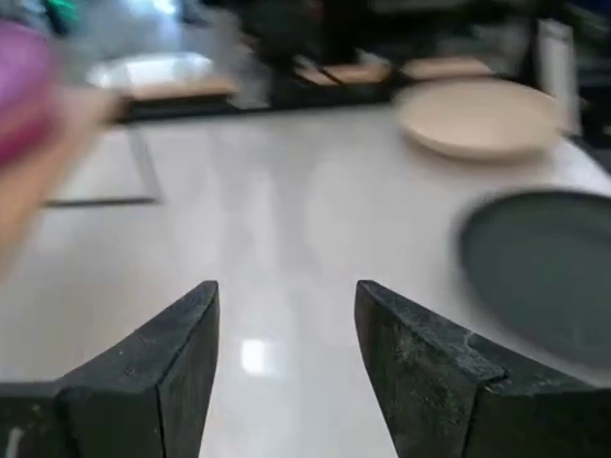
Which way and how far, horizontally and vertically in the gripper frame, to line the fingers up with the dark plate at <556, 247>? Right 275 millimeters; down 88 millimeters.
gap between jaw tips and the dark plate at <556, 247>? 387 millimeters.
